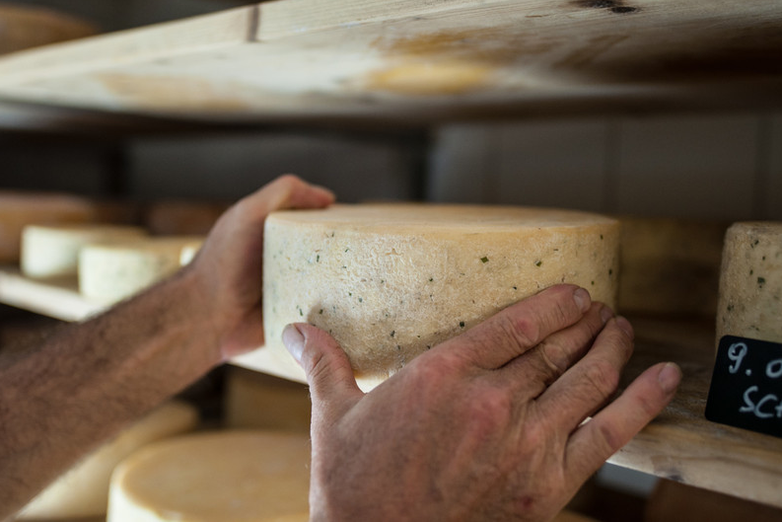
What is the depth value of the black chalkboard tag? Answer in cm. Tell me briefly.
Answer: It's about 58.7 cm away.
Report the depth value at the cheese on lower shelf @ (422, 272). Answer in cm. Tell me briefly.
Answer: 63.7 cm.
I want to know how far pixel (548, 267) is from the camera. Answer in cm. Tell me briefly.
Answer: 65.1 cm or so.
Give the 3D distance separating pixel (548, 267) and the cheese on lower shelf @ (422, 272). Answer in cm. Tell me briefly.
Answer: Estimated: 9.2 cm.
